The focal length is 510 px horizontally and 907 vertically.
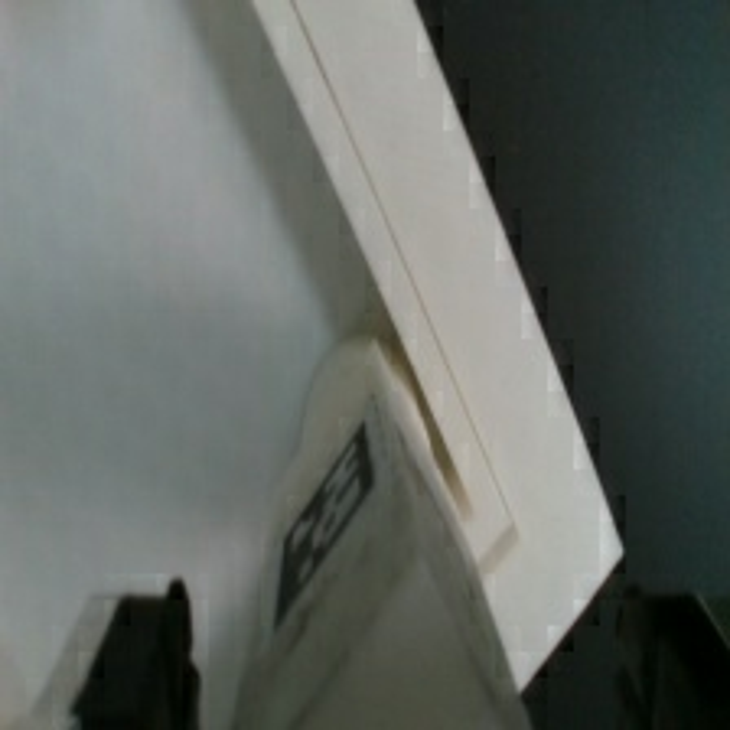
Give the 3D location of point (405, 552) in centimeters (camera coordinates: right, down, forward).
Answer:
(0.4, 1.3, 6.1)

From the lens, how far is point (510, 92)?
14.1 centimetres

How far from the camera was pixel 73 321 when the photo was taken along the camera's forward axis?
0.139 m

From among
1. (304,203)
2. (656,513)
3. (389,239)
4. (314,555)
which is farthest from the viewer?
(656,513)

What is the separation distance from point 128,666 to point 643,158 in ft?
0.476

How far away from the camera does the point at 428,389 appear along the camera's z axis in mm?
122

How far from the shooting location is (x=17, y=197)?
134 mm

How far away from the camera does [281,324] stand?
0.470 ft

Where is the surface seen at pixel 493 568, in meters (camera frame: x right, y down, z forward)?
(0.031, 0.029, 0.128)

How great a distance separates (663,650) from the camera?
0.074 m

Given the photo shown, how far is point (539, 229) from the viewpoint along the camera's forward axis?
0.146m

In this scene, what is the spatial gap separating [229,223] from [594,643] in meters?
0.132

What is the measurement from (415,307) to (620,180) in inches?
2.76

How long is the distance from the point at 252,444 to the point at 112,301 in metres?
0.043

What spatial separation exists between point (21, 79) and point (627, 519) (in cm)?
18.3

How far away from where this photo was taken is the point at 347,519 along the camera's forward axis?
0.255ft

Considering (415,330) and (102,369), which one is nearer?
(415,330)

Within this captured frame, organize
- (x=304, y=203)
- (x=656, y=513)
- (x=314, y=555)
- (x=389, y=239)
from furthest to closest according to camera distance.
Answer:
(x=656, y=513)
(x=304, y=203)
(x=389, y=239)
(x=314, y=555)

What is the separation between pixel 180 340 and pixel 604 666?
0.141 meters

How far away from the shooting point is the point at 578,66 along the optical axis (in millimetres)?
142

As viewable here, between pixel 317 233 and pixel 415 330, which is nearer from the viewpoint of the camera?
pixel 415 330

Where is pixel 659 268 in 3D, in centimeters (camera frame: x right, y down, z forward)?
(8.4, -1.5, 15.1)

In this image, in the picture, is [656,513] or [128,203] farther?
[656,513]
